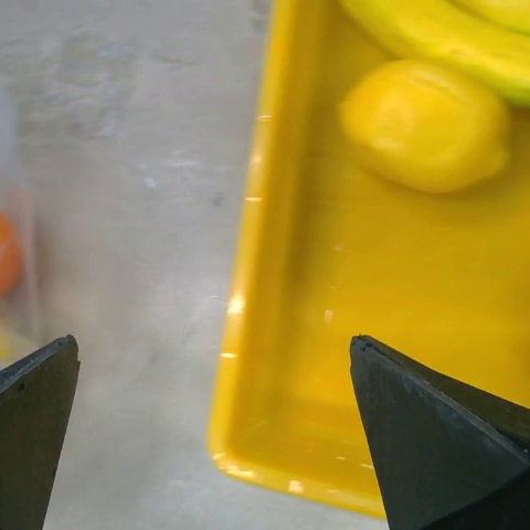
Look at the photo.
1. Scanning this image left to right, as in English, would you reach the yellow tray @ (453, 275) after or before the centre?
After
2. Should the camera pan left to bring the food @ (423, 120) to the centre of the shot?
No
